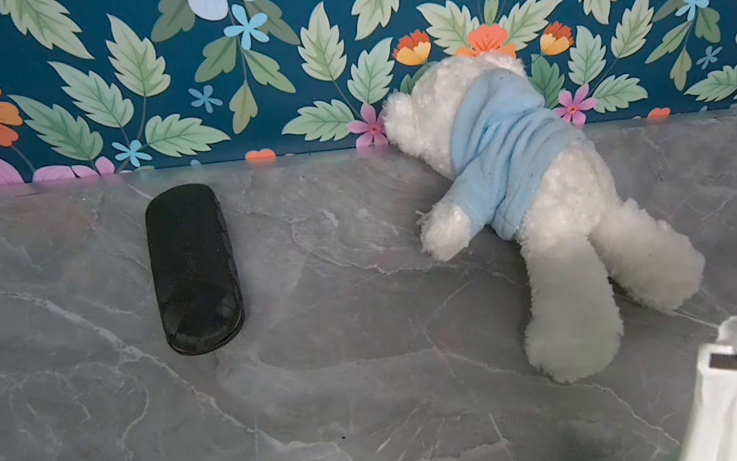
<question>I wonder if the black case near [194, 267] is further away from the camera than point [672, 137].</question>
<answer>No</answer>
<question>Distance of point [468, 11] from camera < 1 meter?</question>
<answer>Yes</answer>
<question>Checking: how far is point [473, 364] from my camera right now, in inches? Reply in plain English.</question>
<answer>The depth of point [473, 364] is 14.3 inches.</answer>
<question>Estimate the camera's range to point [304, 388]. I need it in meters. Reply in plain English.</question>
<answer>Point [304, 388] is at a depth of 0.368 meters.</answer>
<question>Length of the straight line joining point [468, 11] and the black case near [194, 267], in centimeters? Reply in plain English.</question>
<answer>The estimated distance from the black case near [194, 267] to point [468, 11] is 33.0 centimeters.</answer>
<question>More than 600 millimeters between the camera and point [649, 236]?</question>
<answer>No</answer>
